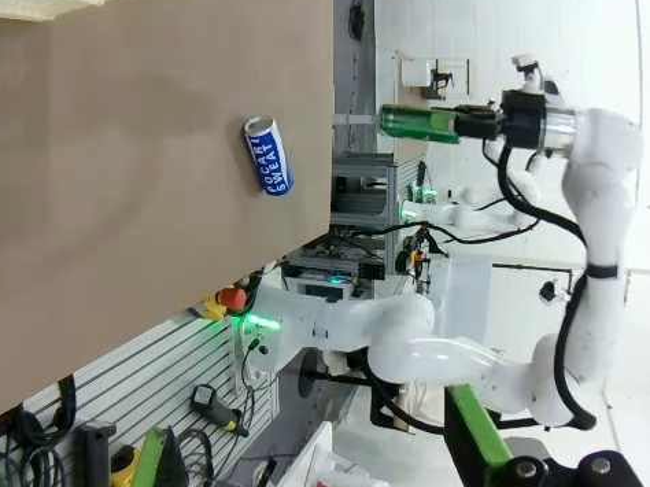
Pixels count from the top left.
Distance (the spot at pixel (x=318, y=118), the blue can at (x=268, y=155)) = 0.31 m.
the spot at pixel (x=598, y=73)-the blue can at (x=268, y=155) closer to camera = The blue can at (x=268, y=155).
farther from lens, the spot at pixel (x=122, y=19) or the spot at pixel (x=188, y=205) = The spot at pixel (x=188, y=205).
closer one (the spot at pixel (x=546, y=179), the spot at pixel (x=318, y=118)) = The spot at pixel (x=318, y=118).
